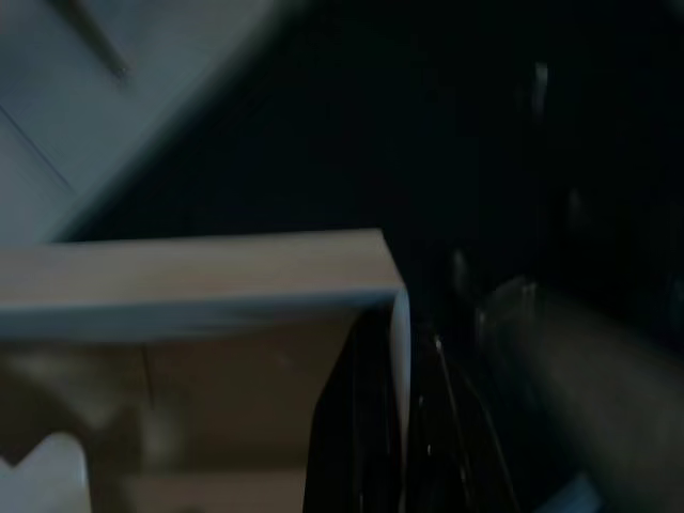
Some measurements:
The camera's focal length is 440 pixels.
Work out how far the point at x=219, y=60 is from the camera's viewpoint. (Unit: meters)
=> 0.846 m
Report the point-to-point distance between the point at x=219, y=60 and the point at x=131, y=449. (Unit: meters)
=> 0.842 m
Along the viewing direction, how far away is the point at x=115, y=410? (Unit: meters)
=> 0.157 m
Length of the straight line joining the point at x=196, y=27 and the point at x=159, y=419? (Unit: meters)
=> 0.871 m
